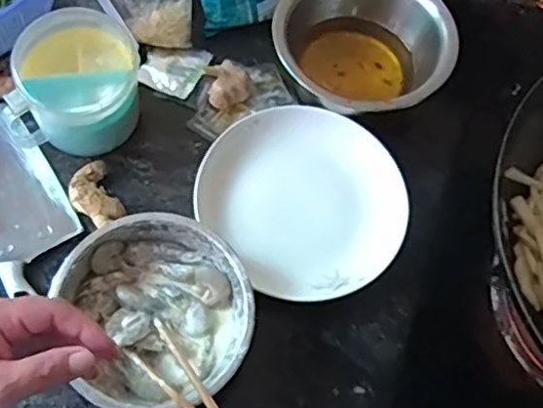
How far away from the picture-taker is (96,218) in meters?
0.613

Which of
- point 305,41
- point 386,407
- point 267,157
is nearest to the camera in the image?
point 386,407

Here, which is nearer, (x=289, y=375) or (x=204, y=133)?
(x=289, y=375)

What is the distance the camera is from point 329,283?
60.7cm

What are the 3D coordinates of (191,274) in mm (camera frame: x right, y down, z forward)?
(-77, 66, 584)

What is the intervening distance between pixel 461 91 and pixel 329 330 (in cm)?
33.9

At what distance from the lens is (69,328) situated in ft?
1.221

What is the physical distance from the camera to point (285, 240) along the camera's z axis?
0.625 metres

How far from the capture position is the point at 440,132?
77.2 centimetres

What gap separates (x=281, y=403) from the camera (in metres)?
0.596

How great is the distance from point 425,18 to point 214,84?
22.6 centimetres

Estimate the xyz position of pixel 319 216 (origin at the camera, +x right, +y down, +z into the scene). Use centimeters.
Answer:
(4.6, 1.2, 63.9)

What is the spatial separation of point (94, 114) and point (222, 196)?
15.1 centimetres

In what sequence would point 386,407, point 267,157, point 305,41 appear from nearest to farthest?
point 386,407 → point 267,157 → point 305,41

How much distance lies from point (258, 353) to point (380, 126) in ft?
1.072

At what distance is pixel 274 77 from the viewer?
72.8cm

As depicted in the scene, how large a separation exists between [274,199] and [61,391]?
0.273 meters

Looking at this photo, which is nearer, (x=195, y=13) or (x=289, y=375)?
(x=289, y=375)

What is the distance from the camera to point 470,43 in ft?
2.389

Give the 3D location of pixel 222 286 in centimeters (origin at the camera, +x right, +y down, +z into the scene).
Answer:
(-4.7, 7.7, 58.3)

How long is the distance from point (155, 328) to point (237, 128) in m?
0.221

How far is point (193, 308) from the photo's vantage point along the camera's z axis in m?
0.578

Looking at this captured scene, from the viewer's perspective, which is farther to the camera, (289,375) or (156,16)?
(156,16)
